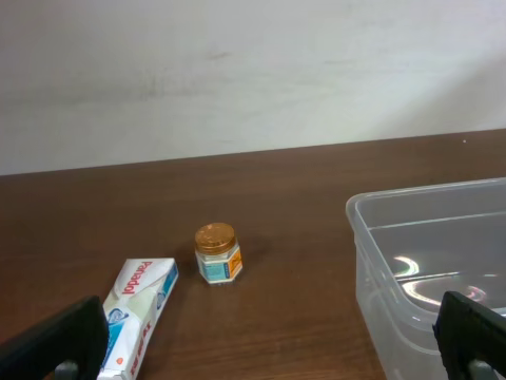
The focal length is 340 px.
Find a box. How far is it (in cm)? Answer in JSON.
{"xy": [500, 239], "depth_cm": 30.8}
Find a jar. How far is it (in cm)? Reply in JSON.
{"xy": [216, 244], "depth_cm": 32.2}
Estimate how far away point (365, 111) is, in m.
0.61
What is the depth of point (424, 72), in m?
0.58
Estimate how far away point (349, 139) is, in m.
0.63
